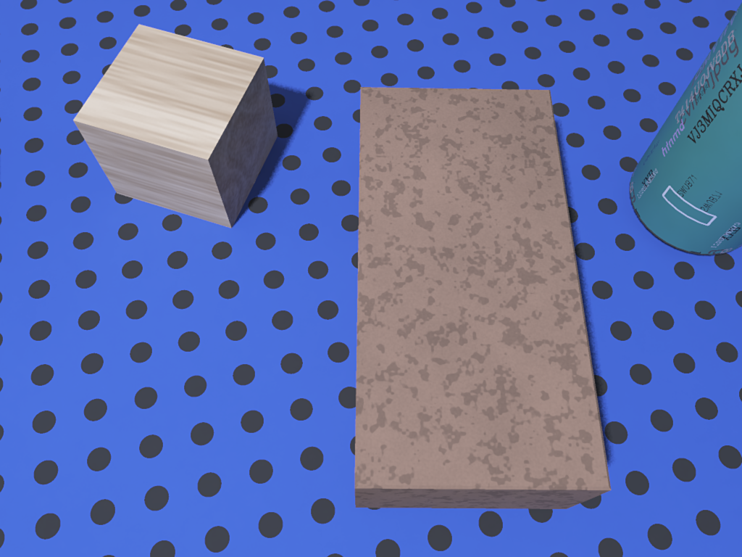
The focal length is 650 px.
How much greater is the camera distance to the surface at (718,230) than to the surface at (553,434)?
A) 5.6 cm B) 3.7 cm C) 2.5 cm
A
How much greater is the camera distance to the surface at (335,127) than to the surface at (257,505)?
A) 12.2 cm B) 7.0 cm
B
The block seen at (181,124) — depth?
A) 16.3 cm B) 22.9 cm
B
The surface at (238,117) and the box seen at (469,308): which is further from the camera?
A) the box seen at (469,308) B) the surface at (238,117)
B
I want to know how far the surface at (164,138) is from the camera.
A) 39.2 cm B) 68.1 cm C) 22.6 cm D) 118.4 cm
C
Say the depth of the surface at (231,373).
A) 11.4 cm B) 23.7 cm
B
